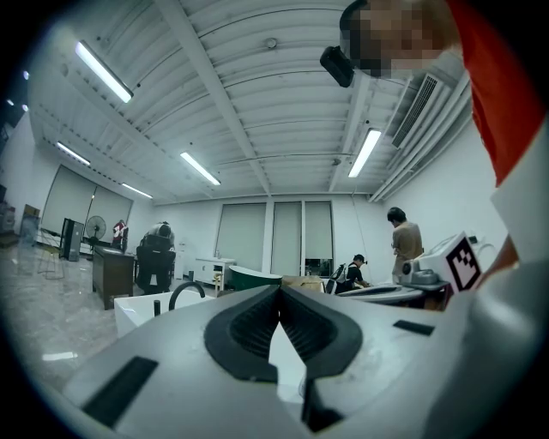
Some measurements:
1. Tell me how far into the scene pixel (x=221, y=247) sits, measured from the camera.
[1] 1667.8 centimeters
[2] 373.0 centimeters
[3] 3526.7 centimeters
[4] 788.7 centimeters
2
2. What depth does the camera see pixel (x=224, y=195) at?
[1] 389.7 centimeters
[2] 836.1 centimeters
1
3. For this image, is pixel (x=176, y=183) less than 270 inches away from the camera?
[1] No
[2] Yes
2
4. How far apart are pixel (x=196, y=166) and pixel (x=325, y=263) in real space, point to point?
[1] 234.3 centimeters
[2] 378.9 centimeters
2
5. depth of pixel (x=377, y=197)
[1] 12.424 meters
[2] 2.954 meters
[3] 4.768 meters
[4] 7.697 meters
2
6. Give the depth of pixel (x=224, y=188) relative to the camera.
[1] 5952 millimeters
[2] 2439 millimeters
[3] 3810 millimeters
3
